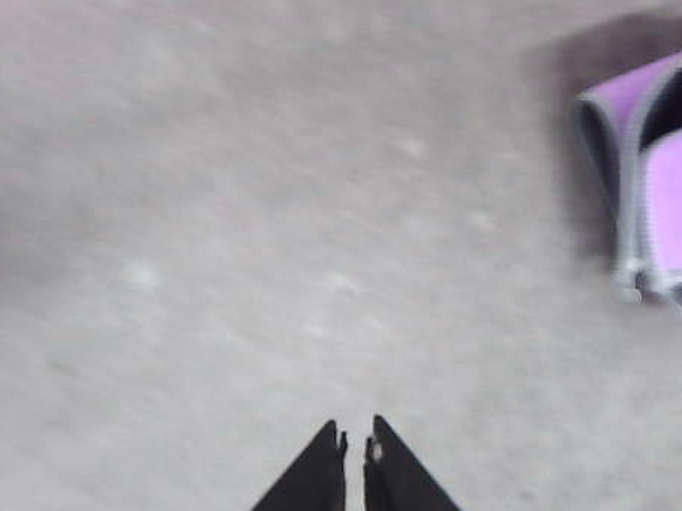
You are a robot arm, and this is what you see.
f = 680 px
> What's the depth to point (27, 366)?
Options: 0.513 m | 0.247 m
0.247 m
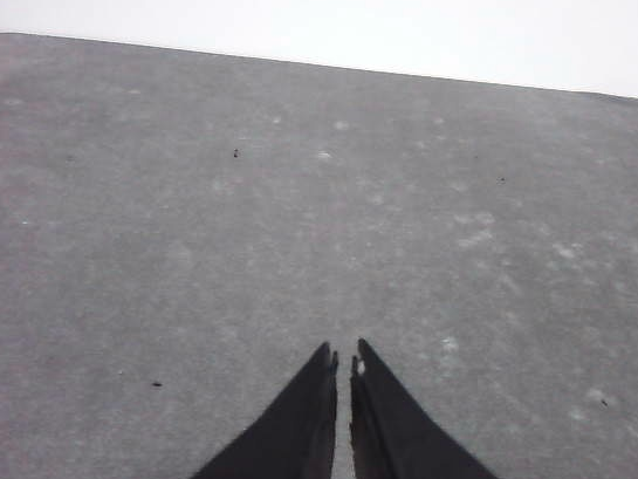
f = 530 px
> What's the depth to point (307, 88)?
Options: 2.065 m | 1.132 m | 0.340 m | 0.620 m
0.620 m
